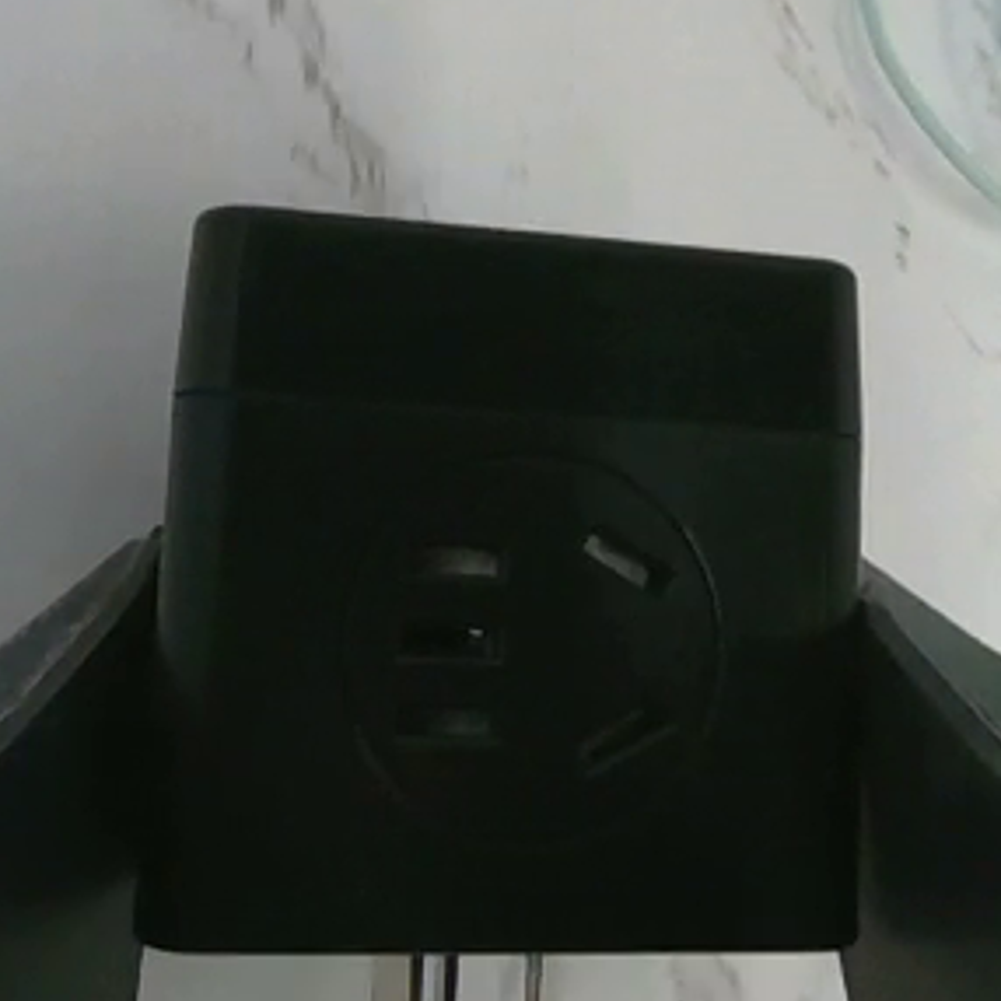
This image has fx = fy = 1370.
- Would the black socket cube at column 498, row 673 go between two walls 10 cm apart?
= yes
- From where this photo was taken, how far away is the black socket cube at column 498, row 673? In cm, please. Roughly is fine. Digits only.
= 11
